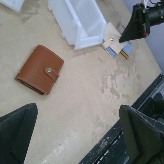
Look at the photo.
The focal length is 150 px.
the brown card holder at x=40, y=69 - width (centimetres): 7.9
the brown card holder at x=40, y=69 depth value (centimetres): 33.2
